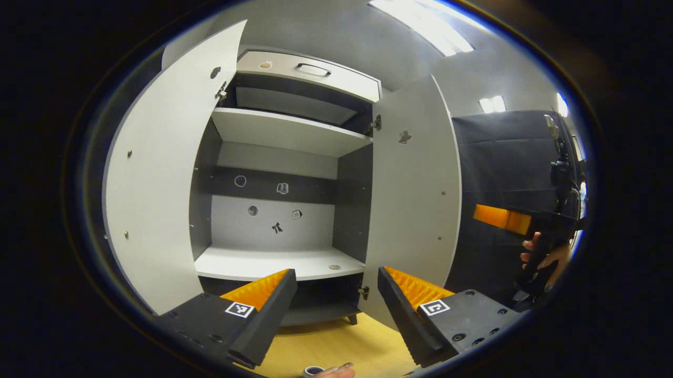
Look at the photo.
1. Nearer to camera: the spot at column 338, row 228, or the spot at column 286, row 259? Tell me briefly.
Closer: the spot at column 286, row 259
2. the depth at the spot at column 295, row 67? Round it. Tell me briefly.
Depth: 38 centimetres.
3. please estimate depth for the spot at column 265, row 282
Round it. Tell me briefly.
11 centimetres or so.
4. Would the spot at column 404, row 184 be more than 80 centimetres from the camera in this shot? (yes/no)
no
